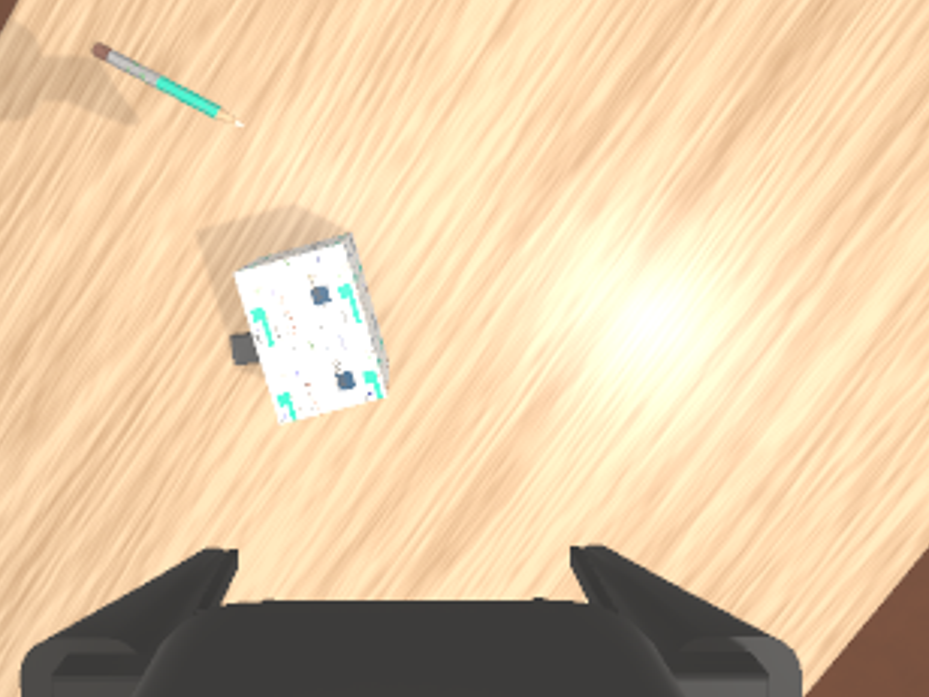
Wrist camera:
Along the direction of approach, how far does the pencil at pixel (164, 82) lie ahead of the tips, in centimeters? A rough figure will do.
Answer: Roughly 35 centimeters.
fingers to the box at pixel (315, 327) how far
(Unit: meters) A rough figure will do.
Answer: Something like 0.29 meters.
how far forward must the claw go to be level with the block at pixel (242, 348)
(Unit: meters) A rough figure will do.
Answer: Still 0.36 meters.
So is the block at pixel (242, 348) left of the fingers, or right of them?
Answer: Left, I think.
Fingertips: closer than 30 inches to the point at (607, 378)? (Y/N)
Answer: Y
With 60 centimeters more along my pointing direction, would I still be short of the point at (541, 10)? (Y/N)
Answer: N
